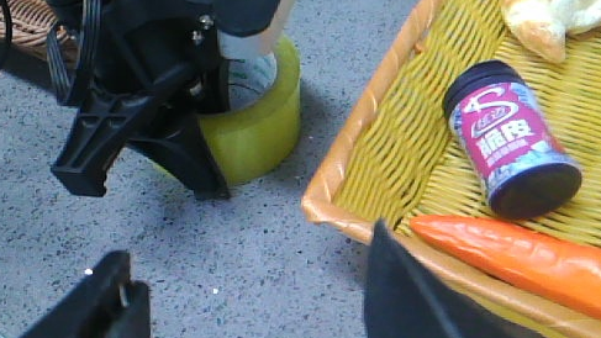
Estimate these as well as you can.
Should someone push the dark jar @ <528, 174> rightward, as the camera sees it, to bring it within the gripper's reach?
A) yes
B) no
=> B)
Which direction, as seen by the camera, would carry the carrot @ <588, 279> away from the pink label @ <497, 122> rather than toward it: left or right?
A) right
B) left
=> A)
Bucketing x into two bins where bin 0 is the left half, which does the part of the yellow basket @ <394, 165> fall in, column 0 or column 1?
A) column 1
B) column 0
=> A)
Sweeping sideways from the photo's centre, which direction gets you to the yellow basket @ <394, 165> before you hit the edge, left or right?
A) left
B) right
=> B)
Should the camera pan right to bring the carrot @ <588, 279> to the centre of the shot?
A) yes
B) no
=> A)
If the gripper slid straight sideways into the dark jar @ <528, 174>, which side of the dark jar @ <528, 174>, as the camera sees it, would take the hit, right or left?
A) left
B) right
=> A)
